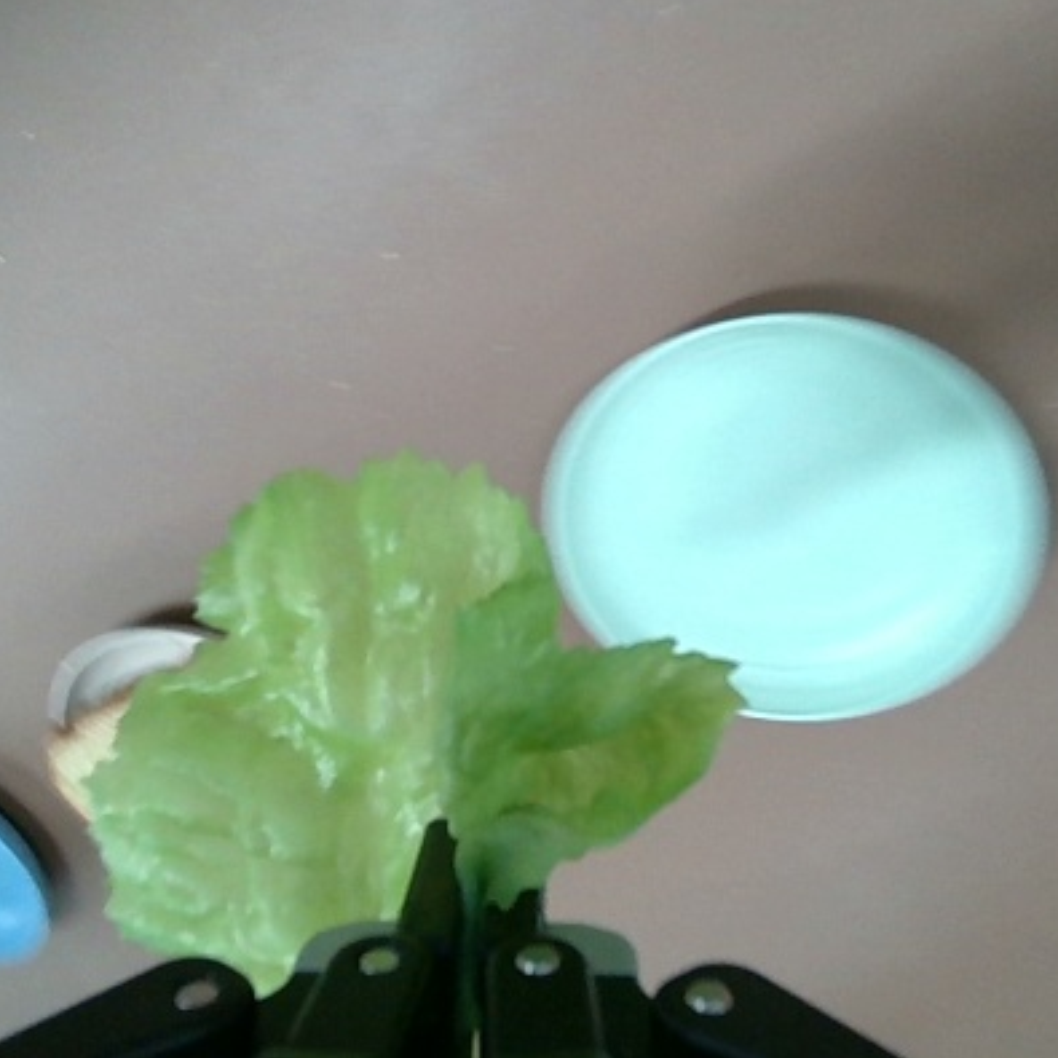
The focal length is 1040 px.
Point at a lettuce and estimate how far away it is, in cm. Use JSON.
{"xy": [387, 689], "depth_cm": 16.4}
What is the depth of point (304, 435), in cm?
49.3
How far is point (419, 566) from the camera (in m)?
0.168
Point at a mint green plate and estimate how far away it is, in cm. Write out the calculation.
Location: (799, 496)
Edge pixels: (581, 404), (1018, 615)
Size in pixels = sqrt((1018 - 581)^2 + (615 - 404)^2) = 485 px
Physical size: about 20.1 cm
Distance = focal length * physical size / size in pixels = 1040 * 20.1 / 485 = 43.1 cm
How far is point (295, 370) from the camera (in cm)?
47.5
